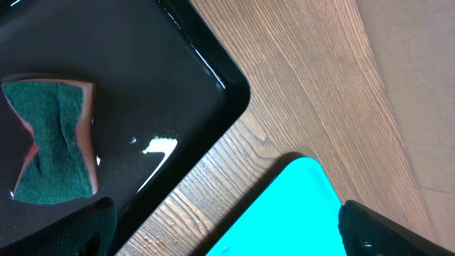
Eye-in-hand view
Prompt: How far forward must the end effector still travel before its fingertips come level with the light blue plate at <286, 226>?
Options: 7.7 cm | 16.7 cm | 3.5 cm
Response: 16.7 cm

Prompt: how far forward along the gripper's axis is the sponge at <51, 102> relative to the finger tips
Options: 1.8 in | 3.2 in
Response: 3.2 in

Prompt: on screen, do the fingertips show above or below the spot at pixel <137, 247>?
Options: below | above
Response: above

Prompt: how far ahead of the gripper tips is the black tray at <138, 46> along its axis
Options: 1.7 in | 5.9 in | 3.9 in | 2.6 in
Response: 5.9 in

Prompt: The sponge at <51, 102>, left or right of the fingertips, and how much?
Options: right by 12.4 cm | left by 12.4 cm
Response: left by 12.4 cm

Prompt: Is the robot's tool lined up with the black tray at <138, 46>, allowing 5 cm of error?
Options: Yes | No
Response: No

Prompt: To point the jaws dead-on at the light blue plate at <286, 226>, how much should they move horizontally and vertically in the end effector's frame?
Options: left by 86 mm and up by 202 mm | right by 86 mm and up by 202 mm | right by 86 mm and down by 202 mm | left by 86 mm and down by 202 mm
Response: right by 86 mm and down by 202 mm

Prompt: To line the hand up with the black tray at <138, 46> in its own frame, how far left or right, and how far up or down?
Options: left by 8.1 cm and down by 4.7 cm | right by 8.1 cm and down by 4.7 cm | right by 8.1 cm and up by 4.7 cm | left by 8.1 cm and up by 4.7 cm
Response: left by 8.1 cm and up by 4.7 cm

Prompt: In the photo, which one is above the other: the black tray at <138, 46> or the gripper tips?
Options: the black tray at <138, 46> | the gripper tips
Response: the black tray at <138, 46>

